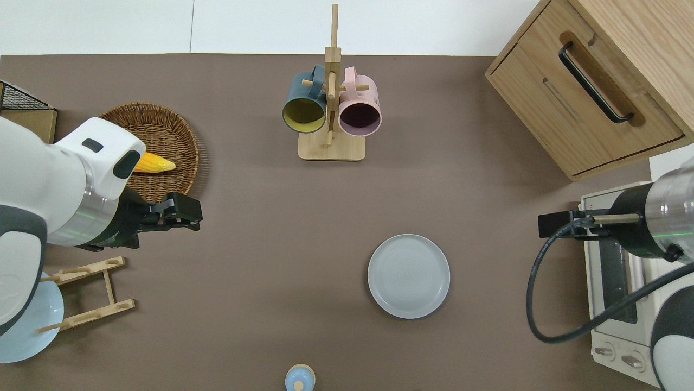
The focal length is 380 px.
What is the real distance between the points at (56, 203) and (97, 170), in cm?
5.0
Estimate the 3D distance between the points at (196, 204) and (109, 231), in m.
0.12
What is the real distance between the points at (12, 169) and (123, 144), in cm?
10.9
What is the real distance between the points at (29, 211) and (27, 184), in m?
0.02
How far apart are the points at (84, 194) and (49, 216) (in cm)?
3.2
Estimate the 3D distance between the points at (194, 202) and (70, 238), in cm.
15.6
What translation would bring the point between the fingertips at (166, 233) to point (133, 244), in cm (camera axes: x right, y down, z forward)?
-4.1, 1.4, -1.2
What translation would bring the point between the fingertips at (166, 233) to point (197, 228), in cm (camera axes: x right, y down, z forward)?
4.9, -0.8, -1.0
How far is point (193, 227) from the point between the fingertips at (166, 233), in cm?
5.4
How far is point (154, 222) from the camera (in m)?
0.47
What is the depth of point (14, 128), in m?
0.28
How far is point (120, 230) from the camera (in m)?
0.40
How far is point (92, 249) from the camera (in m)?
0.49
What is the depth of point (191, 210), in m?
0.48
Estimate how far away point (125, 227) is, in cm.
40.9
